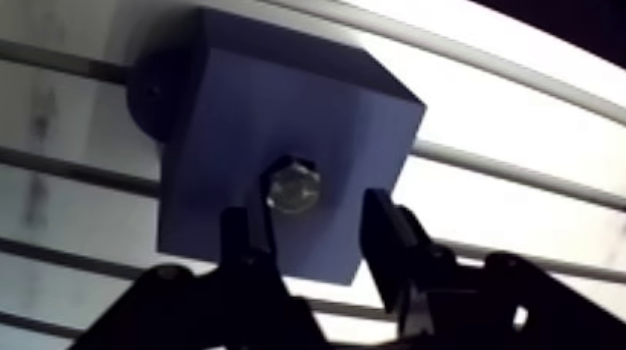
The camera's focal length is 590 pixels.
Q1. which one closer to camera, the surface at (460, 0) or the blue block at pixel (226, 123)?
A1. blue block at pixel (226, 123)

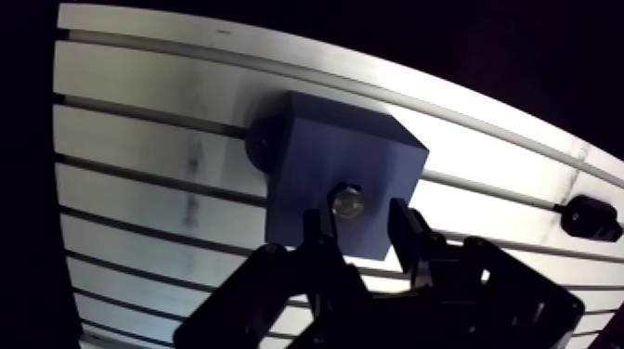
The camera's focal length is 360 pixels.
Q2. which one closer to camera, the black fixture at pixel (590, 217) or the blue block at pixel (316, 158)?
A2. blue block

